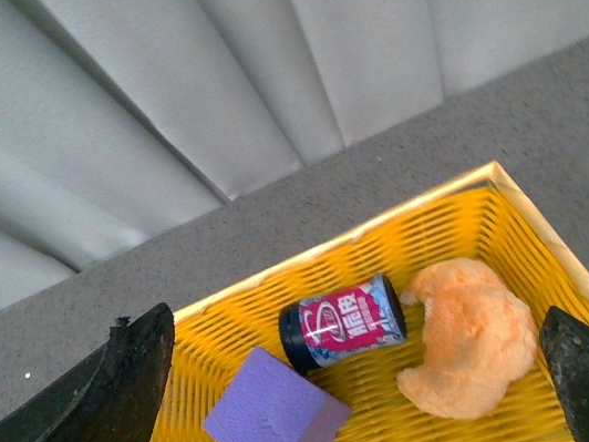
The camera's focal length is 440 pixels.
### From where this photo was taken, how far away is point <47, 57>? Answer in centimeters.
about 29.4 cm

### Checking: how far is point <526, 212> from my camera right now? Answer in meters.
about 0.260 m

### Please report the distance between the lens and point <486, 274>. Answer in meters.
about 0.264 m

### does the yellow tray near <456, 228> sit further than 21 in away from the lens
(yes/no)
no

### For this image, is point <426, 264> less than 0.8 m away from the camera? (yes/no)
yes

